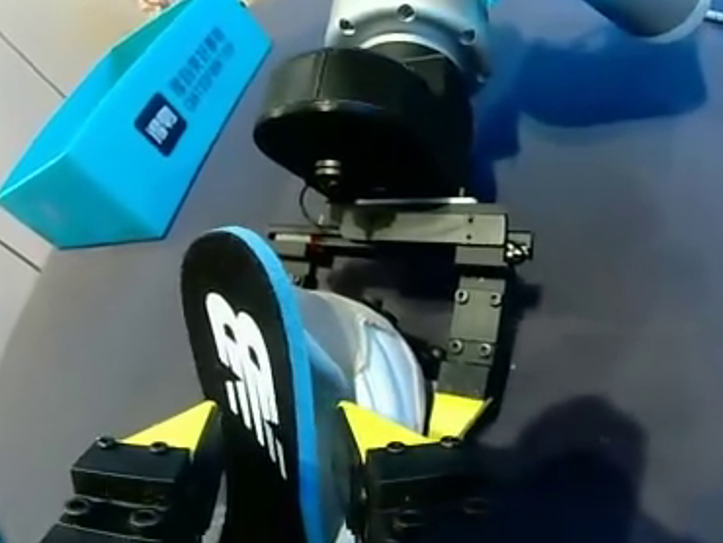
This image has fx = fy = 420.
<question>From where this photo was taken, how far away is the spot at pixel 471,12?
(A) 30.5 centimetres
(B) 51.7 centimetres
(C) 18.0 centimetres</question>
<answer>(C)</answer>
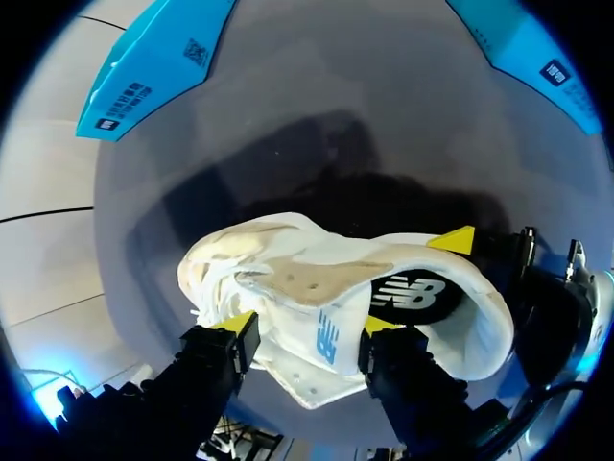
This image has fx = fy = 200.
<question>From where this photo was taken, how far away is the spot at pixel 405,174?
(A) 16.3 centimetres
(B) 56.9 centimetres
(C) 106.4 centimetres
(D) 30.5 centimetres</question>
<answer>(A)</answer>
